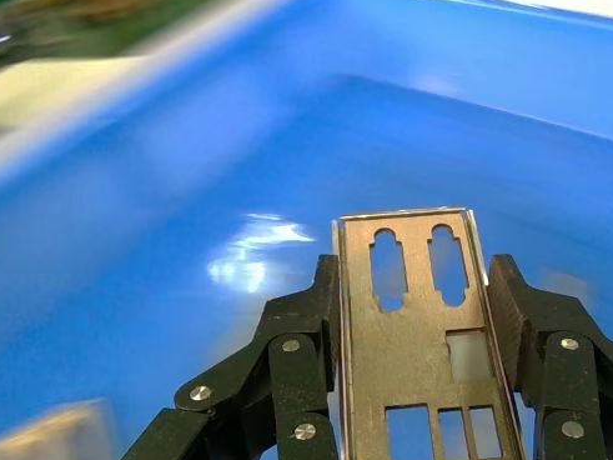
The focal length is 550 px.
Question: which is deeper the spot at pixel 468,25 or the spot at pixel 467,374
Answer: The spot at pixel 468,25.

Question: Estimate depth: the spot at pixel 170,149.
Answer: 13.3in.

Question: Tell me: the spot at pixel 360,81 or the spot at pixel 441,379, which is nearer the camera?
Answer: The spot at pixel 441,379.

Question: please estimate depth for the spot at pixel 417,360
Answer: 5.7in.

